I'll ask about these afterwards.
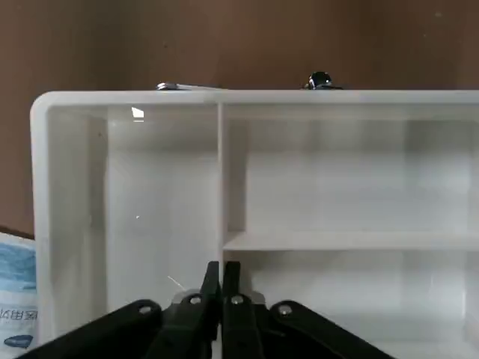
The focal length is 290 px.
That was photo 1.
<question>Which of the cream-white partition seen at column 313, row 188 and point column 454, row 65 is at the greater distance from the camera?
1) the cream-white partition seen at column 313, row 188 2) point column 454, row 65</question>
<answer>2</answer>
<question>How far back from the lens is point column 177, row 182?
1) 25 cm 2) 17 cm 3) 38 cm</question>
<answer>2</answer>
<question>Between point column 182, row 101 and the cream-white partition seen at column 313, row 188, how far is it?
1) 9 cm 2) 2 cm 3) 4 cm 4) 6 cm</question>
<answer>1</answer>
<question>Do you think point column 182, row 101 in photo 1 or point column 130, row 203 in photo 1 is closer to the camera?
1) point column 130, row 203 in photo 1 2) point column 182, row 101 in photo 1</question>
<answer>2</answer>
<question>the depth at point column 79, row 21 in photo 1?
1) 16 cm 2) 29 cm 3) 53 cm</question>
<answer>2</answer>
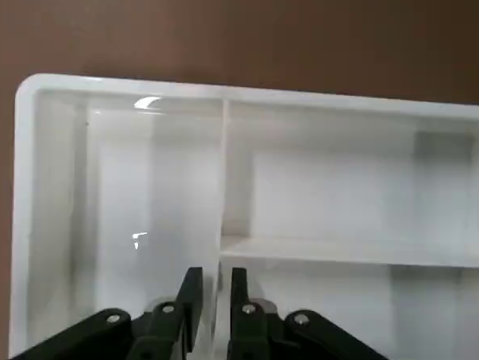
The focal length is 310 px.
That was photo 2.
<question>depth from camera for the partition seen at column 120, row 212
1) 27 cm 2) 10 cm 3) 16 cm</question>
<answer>3</answer>
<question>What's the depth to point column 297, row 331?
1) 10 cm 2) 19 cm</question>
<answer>1</answer>
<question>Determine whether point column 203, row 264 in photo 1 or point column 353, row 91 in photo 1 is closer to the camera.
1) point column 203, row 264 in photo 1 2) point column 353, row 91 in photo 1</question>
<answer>2</answer>
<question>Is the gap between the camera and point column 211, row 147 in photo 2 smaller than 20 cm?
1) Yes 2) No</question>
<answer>1</answer>
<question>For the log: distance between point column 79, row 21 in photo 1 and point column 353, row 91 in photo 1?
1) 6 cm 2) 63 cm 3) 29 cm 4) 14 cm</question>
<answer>3</answer>
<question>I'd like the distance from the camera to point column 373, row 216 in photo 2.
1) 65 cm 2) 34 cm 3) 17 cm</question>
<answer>3</answer>
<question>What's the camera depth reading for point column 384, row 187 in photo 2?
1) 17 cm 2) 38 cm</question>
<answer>1</answer>
